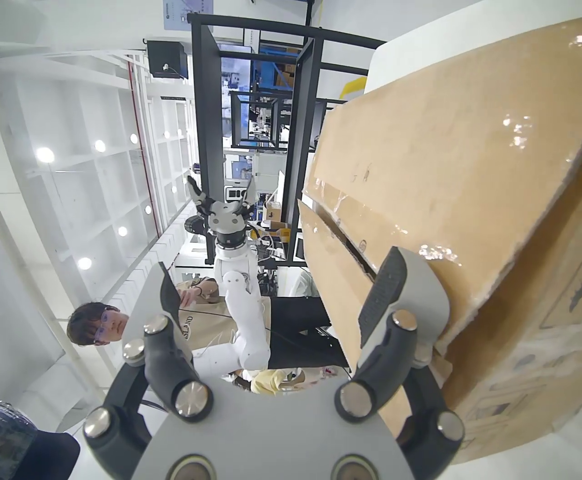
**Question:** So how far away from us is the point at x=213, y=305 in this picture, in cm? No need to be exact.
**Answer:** 105 centimetres

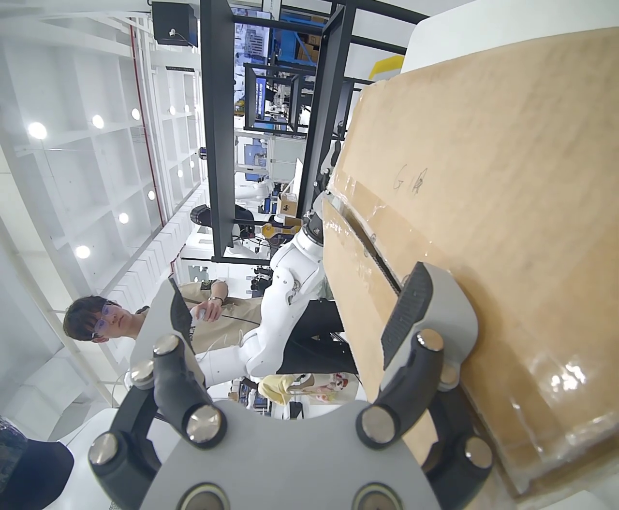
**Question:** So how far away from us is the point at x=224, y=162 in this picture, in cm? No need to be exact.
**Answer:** 79 centimetres

